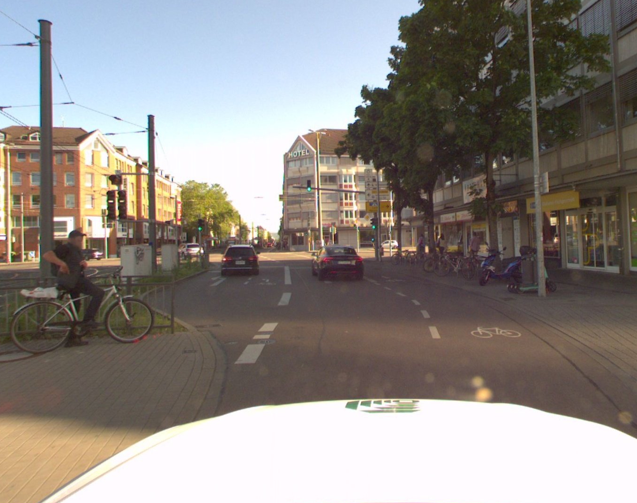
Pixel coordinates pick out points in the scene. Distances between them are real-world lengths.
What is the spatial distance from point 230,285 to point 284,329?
979 centimetres

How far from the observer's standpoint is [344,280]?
18853mm

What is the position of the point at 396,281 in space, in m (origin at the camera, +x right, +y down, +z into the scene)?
(3.06, 1.15, 17.21)

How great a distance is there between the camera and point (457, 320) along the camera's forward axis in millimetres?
8190

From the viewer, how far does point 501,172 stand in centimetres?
2310

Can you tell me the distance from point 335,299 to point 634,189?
34.9 ft

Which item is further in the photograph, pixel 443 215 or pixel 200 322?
pixel 443 215

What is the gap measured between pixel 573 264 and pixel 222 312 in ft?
46.6

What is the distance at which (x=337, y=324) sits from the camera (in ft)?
27.4

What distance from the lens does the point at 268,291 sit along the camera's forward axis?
15162mm

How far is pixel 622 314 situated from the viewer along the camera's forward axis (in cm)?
790

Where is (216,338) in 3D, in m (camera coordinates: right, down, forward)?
(-1.55, 1.36, 7.62)

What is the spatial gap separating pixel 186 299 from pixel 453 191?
21907mm

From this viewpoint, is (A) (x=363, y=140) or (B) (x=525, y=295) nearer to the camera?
(B) (x=525, y=295)

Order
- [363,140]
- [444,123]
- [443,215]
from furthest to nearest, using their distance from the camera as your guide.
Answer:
1. [443,215]
2. [363,140]
3. [444,123]

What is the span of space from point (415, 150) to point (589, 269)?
840cm

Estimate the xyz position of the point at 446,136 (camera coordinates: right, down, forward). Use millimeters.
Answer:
(4088, -3581, 13773)

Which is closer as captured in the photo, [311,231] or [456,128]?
[456,128]

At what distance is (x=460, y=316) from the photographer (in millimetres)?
8554

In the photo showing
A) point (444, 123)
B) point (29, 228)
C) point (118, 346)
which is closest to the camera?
point (118, 346)

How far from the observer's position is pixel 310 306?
11.2 meters

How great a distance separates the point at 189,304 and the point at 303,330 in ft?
17.2

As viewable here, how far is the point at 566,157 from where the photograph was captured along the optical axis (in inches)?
684
